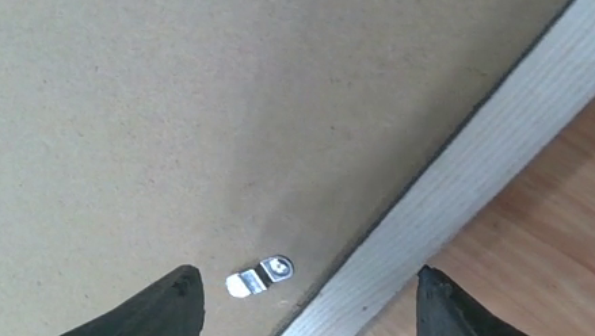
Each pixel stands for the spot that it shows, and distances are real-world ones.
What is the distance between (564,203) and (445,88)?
1.64 inches

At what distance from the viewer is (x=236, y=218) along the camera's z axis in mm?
180

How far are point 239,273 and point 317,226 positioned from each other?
0.04m

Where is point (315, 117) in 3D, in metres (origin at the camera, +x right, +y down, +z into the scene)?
(0.005, -0.013, 0.156)

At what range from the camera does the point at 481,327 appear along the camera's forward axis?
96 mm

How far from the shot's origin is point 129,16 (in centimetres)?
16.6

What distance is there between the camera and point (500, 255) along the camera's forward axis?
15.4cm

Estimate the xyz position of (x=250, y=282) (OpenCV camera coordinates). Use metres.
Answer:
(-0.015, 0.037, 0.184)

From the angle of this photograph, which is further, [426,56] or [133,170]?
[133,170]

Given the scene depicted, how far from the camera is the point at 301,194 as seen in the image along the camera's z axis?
0.17m

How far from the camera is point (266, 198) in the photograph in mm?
173

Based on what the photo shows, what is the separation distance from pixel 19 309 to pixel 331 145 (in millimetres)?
159

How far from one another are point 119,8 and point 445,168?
0.10 m

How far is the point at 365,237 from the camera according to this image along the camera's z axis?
159mm

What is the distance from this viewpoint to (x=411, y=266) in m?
0.15

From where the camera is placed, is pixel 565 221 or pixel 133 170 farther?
pixel 133 170

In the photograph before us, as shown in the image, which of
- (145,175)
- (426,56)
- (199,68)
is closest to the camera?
(426,56)

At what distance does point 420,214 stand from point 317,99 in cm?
4.0

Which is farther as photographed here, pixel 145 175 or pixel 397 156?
pixel 145 175

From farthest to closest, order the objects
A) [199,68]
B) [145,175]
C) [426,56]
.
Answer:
[145,175]
[199,68]
[426,56]

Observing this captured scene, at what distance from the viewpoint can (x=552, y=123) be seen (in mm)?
121

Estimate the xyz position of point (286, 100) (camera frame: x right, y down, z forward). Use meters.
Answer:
(-0.003, -0.018, 0.158)

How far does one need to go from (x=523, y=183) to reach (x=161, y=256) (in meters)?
0.12
